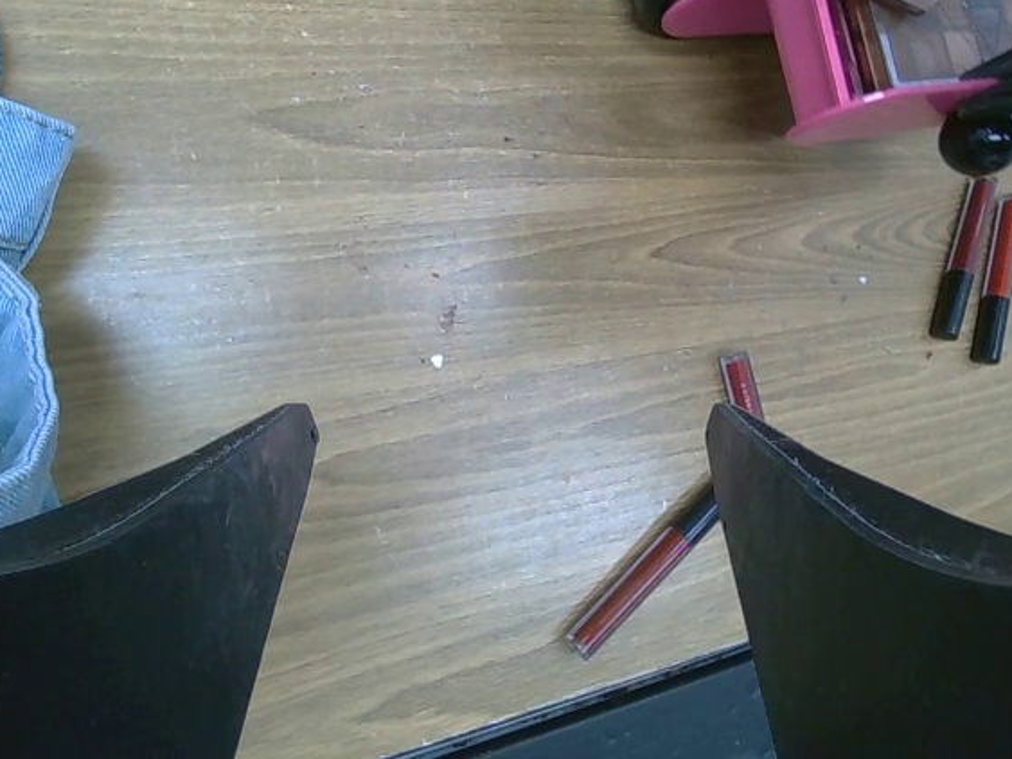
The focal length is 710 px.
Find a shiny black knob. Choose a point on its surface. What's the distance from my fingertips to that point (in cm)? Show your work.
Where the fingertips would meet: at (508, 425), depth ≈ 14.9 cm
Shiny black knob: at (978, 146), depth ≈ 27.3 cm
Ahead = object depth - fingertip depth = 27.3 - 14.9 = 12.4 cm
Right of the fingertips ≈ 17.9 cm
Down from the fingertips ≈ -9.3 cm
Total distance = √(ahead² + right² + down²) = √(12.4² + 17.9² + (-9.3)²) = 23.7 cm
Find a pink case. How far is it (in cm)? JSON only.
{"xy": [788, 2], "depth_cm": 25.5}
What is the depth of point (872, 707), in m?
0.078
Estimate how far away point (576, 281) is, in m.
0.311
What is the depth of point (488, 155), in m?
0.301
